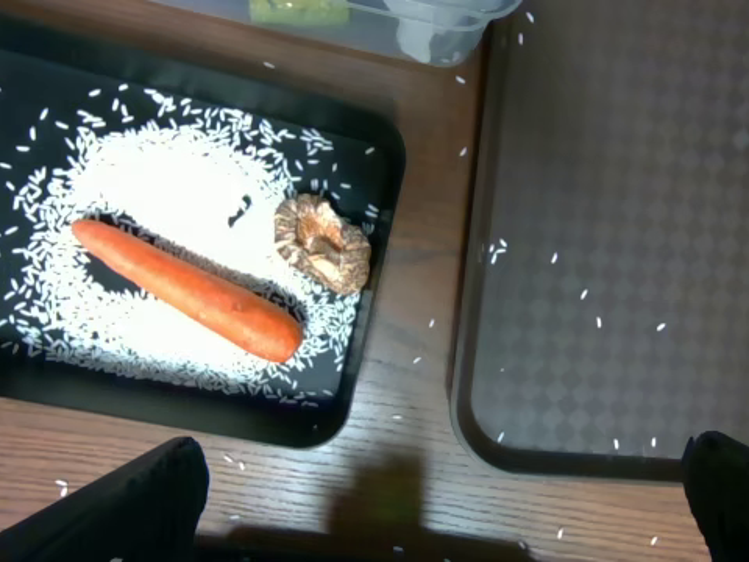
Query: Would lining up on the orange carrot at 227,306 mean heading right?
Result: no
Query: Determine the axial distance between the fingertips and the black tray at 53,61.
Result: 23.5 centimetres
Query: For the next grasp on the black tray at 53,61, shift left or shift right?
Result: left
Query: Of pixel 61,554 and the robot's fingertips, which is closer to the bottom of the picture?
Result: pixel 61,554
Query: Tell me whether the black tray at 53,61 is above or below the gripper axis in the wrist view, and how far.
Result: up: 5.9 centimetres
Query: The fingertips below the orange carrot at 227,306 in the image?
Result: yes
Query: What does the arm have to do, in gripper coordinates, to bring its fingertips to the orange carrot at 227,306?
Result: left: 12.0 centimetres, down: 6.1 centimetres, forward: 17.0 centimetres
